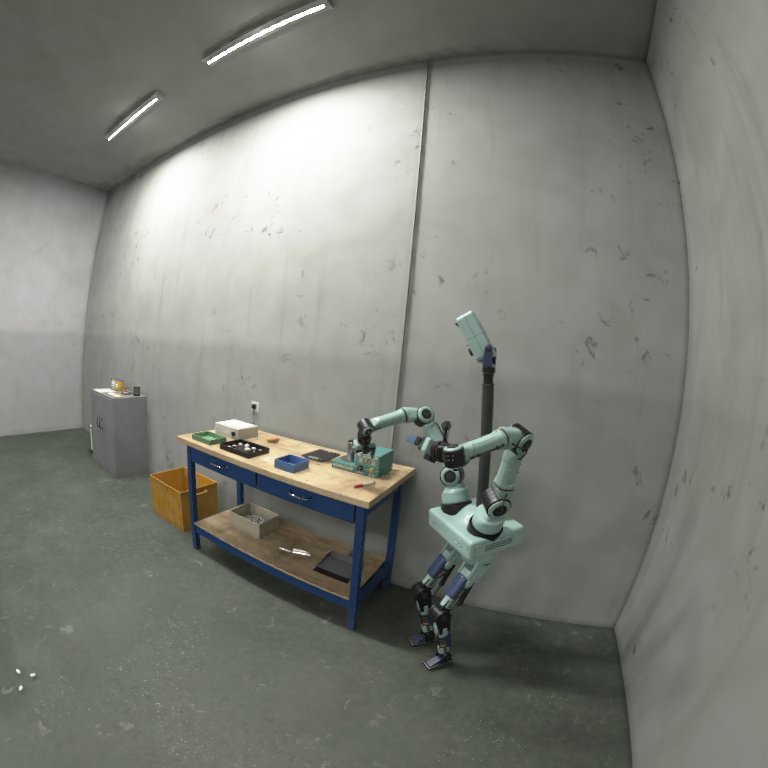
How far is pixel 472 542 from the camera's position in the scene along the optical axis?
1340 millimetres

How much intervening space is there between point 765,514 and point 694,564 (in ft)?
1.75

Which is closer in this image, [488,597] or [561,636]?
[561,636]

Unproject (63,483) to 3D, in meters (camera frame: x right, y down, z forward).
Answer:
(-3.341, 1.037, 2.590)

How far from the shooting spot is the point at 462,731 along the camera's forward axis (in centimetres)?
102.8

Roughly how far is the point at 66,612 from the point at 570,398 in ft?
10.35

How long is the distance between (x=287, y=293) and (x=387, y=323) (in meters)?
0.85

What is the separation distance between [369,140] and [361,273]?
3.535 ft

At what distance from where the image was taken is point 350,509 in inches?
66.59

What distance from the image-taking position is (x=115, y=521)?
229.9cm

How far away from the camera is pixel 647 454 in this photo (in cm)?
161.4

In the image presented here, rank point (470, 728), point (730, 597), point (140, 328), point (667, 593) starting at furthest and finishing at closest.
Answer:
point (140, 328) > point (667, 593) > point (470, 728) > point (730, 597)

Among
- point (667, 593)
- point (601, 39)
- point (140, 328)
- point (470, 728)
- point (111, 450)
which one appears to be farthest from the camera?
point (140, 328)

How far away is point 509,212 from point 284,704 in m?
2.85

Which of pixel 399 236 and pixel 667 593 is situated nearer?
pixel 667 593

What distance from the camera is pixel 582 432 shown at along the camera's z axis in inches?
69.89

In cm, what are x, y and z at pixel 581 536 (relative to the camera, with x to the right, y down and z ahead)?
(116.4, 89.9, 176.7)

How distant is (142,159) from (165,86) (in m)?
1.79

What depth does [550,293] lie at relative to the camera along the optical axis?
1825mm

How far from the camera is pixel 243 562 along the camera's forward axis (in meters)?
2.26

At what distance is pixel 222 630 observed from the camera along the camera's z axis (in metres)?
1.53

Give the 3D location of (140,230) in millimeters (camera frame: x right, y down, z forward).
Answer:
(-3099, -1954, 3553)
